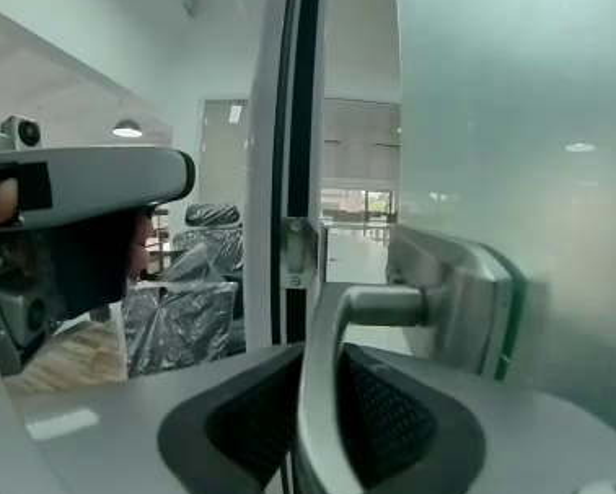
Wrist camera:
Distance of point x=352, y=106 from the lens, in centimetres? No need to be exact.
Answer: 282 cm
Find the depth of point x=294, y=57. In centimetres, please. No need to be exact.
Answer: 22 cm
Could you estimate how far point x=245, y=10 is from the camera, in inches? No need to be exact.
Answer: 99 in
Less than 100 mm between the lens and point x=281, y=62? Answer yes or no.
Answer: no
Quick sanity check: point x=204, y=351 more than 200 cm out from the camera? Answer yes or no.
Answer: no
